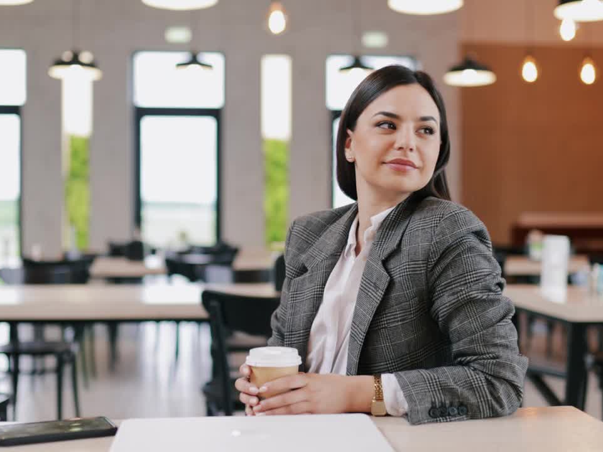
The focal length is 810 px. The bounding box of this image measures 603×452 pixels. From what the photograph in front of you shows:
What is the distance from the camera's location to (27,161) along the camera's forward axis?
31.1ft

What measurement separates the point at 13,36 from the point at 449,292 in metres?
9.05

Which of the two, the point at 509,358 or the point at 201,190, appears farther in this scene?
the point at 201,190

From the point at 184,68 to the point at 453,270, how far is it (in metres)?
5.59

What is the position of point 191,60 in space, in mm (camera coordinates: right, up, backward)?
(-902, 1355, -6644)

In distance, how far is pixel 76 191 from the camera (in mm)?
9727

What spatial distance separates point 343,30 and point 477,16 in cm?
186

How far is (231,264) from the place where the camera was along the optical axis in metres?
5.60

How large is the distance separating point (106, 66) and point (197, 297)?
22.5 ft

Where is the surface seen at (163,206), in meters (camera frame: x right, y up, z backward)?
(-1.68, 0.24, -9.92)

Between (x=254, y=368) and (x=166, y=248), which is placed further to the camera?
(x=166, y=248)

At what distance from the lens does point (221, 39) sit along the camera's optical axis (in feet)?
31.8

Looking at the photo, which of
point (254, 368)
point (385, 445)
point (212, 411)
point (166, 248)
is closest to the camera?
point (385, 445)

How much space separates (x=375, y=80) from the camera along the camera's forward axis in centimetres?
158

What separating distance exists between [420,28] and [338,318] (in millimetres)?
8734

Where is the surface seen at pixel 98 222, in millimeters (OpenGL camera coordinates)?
(-2399, 41, -9648)

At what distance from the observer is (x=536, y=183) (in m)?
10.6

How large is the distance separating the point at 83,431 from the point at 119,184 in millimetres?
8695

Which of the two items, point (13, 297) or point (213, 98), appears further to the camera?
point (213, 98)

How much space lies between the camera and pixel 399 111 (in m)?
1.54

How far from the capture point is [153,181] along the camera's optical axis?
9848 millimetres

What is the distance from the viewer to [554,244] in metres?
3.50

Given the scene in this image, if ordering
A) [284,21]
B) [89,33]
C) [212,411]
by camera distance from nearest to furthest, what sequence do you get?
[212,411]
[284,21]
[89,33]
